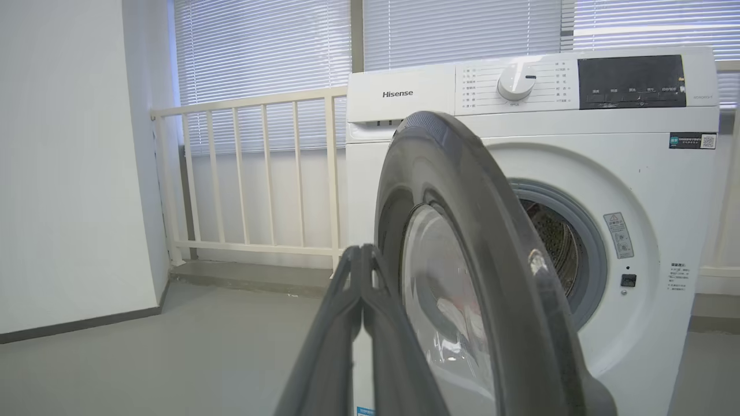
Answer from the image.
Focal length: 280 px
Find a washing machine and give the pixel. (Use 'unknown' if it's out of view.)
(x=647, y=167)

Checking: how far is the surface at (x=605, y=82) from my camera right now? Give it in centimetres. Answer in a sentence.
Looking through the camera, the surface at (x=605, y=82) is about 40.1 cm away.

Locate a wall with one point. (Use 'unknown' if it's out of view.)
(x=64, y=162)

